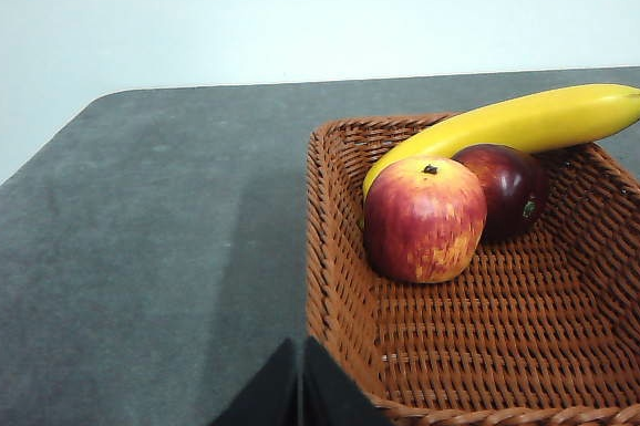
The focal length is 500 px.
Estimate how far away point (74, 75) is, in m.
0.692
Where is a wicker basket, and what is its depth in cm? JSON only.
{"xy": [512, 363], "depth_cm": 25.7}
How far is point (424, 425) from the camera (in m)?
0.177
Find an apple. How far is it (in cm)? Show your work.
Position in the image: (423, 206)
Edge pixels: (424, 157), (424, 282)
Span in the image = 282 − 157 = 125 px
Real span ≈ 7.3 cm
Depth = focal length × real span ÷ span in the image = 500 × 7.3 ÷ 125 = 29.2 cm
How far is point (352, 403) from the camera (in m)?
0.089
